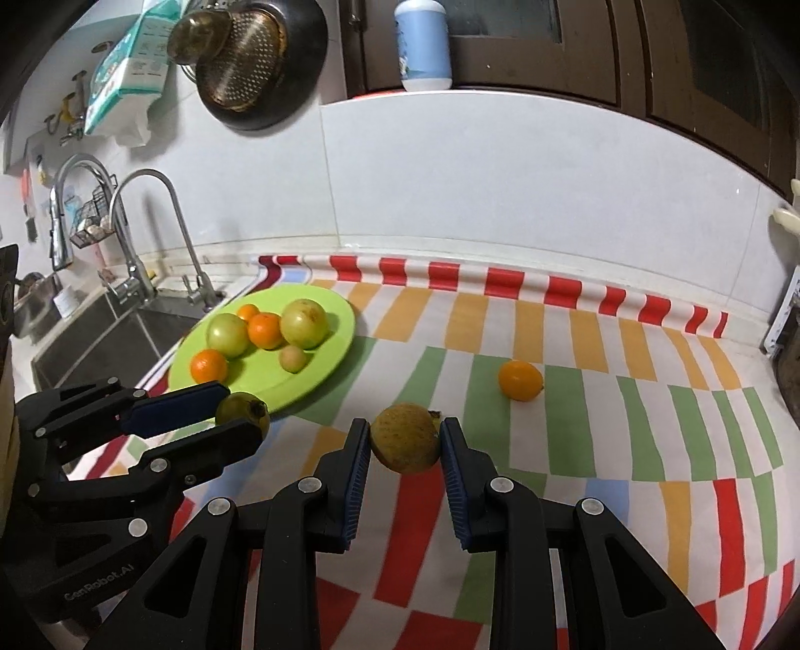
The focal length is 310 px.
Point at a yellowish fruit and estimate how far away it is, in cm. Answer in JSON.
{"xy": [406, 439], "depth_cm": 10.7}
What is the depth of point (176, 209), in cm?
33.1
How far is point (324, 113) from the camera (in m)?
0.295
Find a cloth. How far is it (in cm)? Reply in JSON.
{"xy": [650, 425], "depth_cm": 20.2}
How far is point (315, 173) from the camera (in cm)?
35.4
